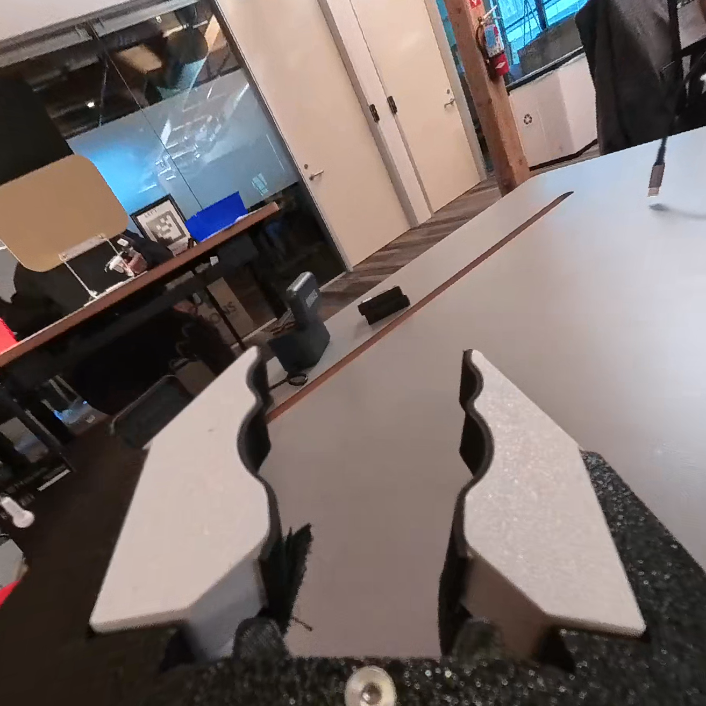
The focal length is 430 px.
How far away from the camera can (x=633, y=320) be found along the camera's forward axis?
0.976 feet

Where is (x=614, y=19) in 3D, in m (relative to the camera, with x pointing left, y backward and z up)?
(-0.979, -1.716, 1.225)

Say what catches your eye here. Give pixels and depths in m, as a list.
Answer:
- table [631, 382]: 0.245 m
- small black block [383, 304]: 0.536 m

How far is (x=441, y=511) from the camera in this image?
22.5 cm

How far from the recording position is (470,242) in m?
0.648

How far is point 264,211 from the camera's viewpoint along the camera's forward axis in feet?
5.557

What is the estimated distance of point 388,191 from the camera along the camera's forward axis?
462.6 centimetres

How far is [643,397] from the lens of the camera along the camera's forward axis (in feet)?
0.758

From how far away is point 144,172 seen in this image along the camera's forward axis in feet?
11.593

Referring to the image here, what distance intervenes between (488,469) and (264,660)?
52 millimetres

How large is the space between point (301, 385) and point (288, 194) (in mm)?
3963

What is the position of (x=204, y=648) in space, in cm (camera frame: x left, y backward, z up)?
(2.2, -6.2, -4.5)

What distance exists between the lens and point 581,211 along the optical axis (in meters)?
0.542

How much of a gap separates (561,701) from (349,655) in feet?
0.541
